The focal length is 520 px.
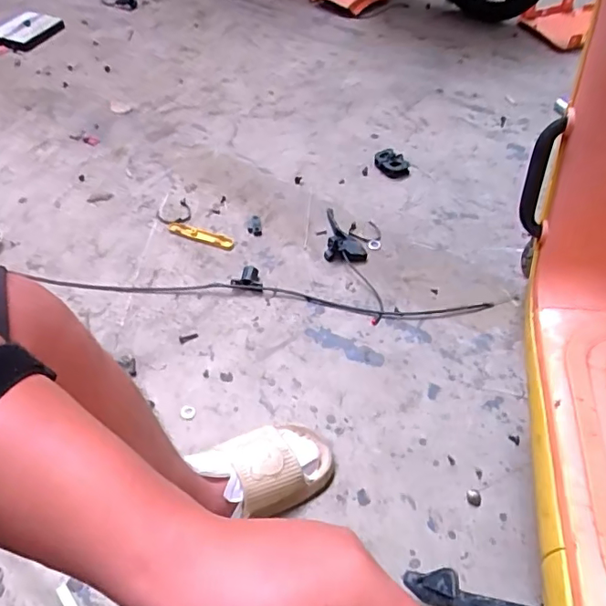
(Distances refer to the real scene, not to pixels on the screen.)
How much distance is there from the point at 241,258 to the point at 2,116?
0.907 meters

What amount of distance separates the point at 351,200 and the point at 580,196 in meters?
0.643

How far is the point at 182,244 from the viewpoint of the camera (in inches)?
43.13

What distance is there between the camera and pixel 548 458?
51.2 centimetres

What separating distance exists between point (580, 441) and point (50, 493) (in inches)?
18.73

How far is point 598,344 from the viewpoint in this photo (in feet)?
1.919

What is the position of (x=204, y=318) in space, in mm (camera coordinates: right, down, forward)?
(-182, 28, 967)

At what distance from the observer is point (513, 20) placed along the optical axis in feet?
5.770

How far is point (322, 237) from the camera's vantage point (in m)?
1.081

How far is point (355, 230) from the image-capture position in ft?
3.611

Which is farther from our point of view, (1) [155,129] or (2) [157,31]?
(2) [157,31]

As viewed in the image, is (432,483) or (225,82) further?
(225,82)

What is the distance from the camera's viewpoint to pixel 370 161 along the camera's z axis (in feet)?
4.030

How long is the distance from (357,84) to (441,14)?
612 millimetres

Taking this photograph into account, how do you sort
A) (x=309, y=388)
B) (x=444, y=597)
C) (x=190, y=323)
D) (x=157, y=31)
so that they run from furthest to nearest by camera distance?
(x=157, y=31), (x=190, y=323), (x=309, y=388), (x=444, y=597)

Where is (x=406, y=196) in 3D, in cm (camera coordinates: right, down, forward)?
(23.2, -23.8, 116.9)

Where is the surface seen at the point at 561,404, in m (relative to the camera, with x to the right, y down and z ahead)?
(0.264, 0.104, 0.533)

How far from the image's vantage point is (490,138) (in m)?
1.344

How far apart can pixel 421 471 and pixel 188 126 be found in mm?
1017

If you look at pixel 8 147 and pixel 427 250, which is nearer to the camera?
pixel 427 250

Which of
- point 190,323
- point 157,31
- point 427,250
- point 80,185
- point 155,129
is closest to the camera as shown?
point 190,323

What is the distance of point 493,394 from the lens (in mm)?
859

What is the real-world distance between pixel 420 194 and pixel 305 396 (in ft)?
1.885
